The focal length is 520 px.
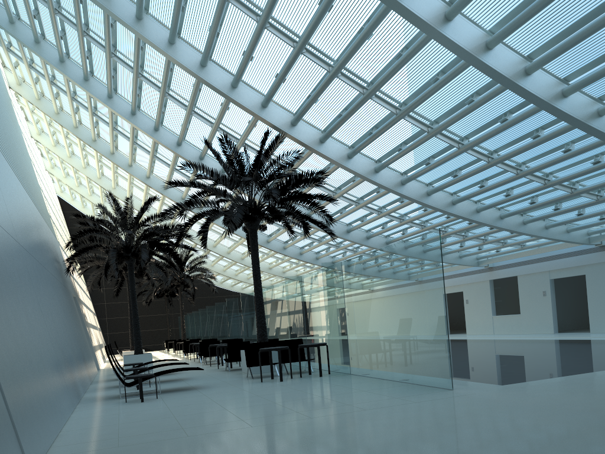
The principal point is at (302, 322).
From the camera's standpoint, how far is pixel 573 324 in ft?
75.7

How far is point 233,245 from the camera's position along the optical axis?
1250 inches

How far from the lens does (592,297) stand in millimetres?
19459

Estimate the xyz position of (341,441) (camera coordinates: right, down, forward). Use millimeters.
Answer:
(410, 1260, 5458)

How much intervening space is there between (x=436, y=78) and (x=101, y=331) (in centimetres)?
3604

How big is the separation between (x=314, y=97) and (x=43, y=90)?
16.6m

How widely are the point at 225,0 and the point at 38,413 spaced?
964 centimetres

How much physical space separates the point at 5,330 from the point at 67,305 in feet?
36.0

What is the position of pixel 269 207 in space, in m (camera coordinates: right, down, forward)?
(-1.02, -3.53, 15.78)

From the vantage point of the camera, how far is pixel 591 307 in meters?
19.6

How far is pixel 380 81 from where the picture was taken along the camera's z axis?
11.6 meters

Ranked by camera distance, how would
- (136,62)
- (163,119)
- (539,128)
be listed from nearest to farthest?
(539,128) → (136,62) → (163,119)

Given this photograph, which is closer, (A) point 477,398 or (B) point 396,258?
(A) point 477,398

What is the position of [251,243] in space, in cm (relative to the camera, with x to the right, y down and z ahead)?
(-148, -230, 1488)

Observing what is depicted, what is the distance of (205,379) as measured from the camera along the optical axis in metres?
13.7

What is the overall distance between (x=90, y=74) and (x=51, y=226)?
243 inches

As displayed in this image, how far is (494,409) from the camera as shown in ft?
21.3

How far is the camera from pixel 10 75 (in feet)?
76.4

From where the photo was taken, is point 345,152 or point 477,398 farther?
point 345,152

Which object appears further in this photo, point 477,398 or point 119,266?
point 119,266

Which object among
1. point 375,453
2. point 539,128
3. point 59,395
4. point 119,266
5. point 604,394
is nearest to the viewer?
point 375,453

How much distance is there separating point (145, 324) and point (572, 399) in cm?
3978

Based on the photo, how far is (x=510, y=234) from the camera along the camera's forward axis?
19406 millimetres
